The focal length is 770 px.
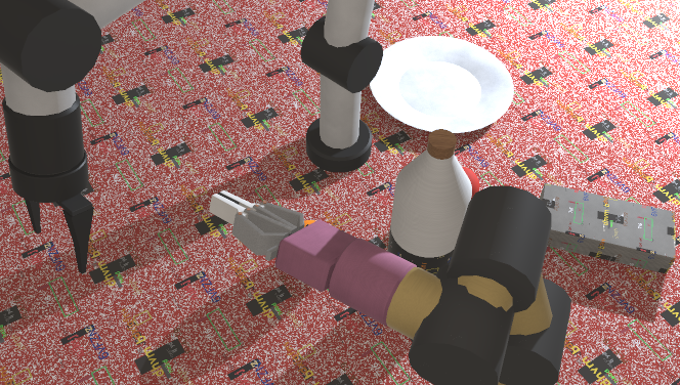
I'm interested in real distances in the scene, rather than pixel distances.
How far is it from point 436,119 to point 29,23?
757 mm

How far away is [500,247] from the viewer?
0.717 metres

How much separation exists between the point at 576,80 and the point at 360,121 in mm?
417

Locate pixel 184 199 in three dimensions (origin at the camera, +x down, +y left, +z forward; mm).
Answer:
(10, 231, 1151)

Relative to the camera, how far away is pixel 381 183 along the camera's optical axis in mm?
1180

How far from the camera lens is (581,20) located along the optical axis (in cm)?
145.8

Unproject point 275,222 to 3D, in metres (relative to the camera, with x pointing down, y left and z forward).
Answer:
(0.033, 0.069, 0.835)

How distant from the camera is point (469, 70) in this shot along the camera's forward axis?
4.425ft

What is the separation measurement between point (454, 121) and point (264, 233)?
548mm

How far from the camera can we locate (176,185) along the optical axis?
3.830 ft

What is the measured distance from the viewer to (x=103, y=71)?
1328 millimetres

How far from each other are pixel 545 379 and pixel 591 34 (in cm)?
82.6

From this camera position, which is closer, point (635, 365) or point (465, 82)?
point (635, 365)

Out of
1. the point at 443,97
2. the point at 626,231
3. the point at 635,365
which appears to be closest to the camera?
the point at 635,365

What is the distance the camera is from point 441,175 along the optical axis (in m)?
0.826

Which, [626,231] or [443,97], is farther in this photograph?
[443,97]

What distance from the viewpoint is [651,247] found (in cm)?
106.6
